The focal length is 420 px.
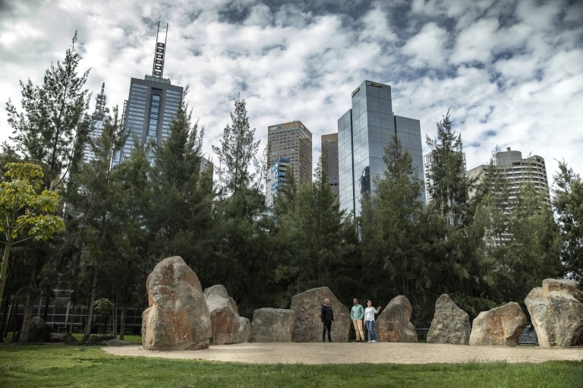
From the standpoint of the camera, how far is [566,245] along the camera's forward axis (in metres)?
24.4

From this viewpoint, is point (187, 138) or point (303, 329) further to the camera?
point (187, 138)

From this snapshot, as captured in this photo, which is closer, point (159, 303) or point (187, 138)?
point (159, 303)

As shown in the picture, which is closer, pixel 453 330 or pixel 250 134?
pixel 453 330

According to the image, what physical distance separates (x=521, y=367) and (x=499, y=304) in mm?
16155

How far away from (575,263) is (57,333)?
86.8 feet

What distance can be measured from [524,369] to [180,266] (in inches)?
333

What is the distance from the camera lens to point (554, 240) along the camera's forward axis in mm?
23156

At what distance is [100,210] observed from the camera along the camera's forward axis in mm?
16031

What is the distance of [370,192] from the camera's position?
26000mm

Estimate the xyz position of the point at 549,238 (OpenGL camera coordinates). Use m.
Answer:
(14.83, -2.53, -24.41)

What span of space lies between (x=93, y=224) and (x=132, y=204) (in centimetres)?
216

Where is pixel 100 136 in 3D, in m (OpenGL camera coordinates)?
(-7.97, 2.41, -17.70)

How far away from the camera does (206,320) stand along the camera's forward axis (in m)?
11.1

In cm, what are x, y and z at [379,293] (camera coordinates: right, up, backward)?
(436, -490, -2091)

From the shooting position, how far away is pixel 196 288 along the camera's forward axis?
11.6 metres

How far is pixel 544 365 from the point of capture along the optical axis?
6500 millimetres

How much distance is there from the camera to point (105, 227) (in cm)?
1611

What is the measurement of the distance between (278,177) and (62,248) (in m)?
24.6

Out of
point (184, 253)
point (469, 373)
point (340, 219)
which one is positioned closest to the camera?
point (469, 373)

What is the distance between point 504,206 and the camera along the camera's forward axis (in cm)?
2575

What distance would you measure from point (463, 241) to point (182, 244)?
1374 cm

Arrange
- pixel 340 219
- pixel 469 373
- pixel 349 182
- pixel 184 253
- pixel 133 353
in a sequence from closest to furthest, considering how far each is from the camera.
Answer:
pixel 469 373
pixel 133 353
pixel 184 253
pixel 340 219
pixel 349 182
